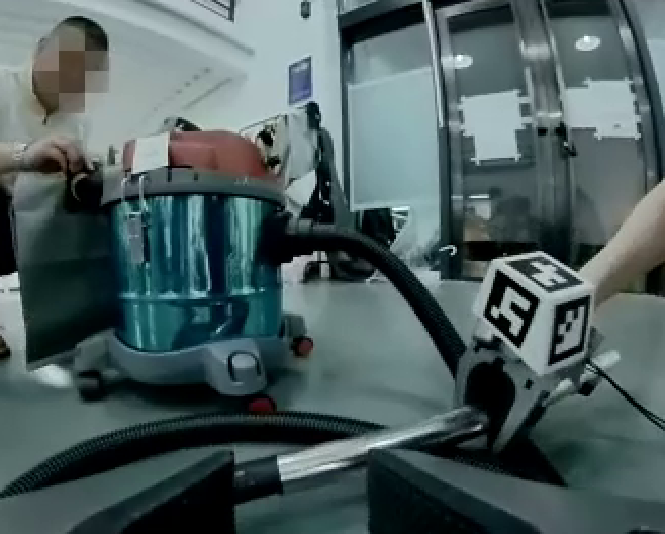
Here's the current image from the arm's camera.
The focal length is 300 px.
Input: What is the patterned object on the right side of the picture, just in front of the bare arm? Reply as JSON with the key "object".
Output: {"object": "white cube with black square markers"}
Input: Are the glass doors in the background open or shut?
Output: The glass doors in the background are shut.
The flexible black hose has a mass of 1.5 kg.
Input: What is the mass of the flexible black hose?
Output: 1.5 kg
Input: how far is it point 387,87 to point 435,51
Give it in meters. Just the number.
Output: 0.55
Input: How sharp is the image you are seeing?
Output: Somewhat soft and blurry
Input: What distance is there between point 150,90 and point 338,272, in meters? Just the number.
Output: 3.27
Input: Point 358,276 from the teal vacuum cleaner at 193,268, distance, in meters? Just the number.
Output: 2.08
